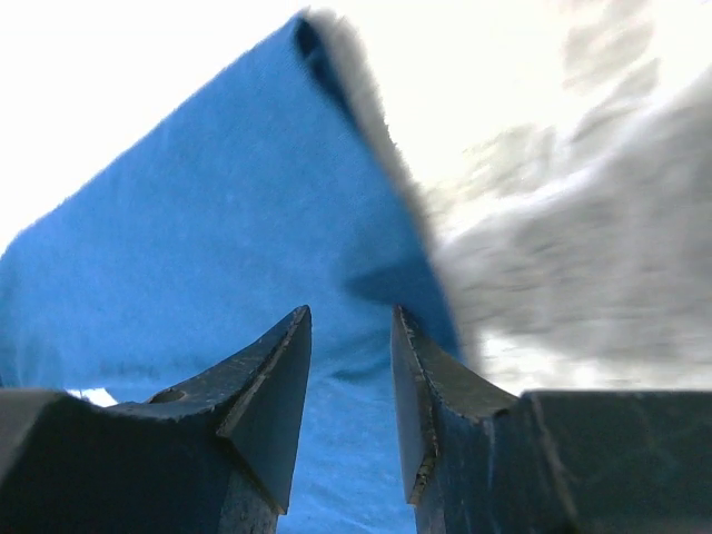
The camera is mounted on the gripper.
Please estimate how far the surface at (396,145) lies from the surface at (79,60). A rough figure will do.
15 centimetres
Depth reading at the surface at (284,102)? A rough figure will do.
15 centimetres
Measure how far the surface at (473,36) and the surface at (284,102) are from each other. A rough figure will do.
6 centimetres
